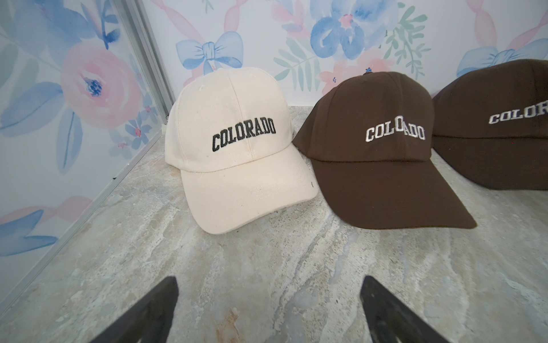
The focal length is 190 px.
Quick check: how far is pixel 210,325 from pixel 213,150? Use millimetres.

approx. 165 millimetres

How long would a straight line from pixel 491,329 to pixel 495,154 be? Use millimetres.

approx. 210 millimetres

Is pixel 210,325 further back in the scene than pixel 133,33? Answer yes or no.

no

Please determine whether pixel 407,83 is closer to the camera than pixel 491,329. Answer yes or no.

no

